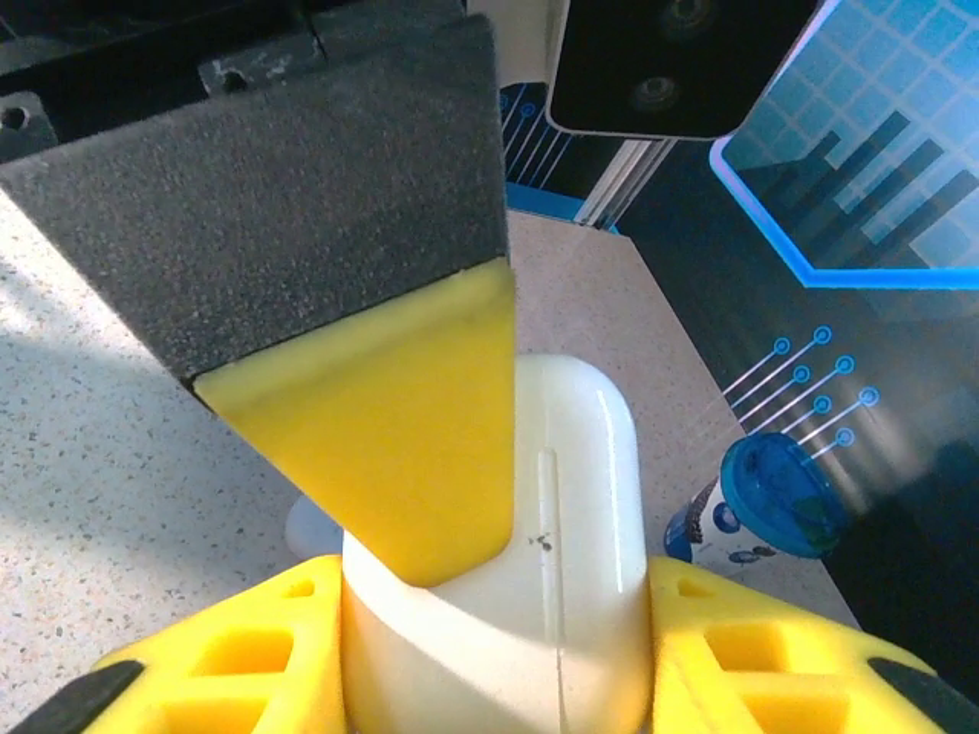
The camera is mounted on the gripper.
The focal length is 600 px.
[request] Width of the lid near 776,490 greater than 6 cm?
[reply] Yes
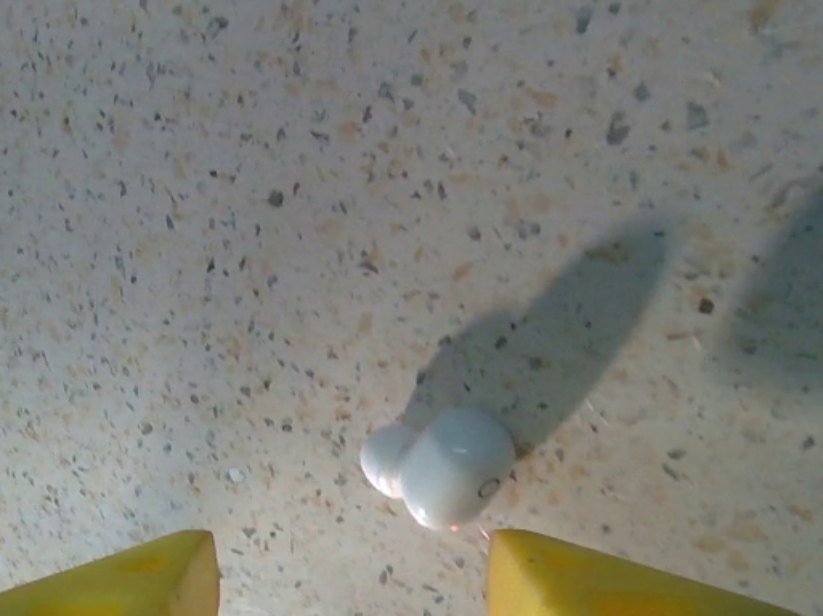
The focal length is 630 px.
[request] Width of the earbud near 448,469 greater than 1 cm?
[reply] Yes
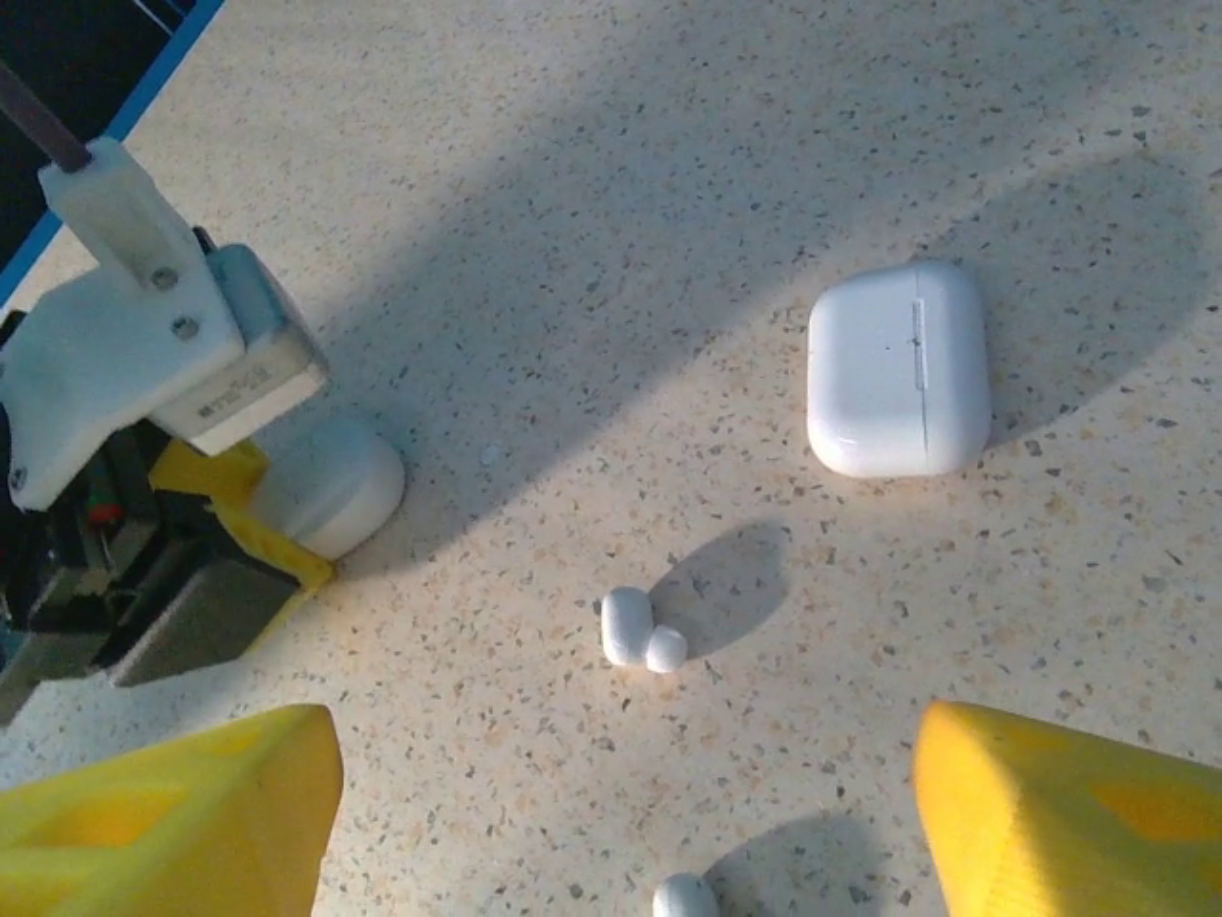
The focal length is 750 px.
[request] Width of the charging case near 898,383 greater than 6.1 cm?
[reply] No
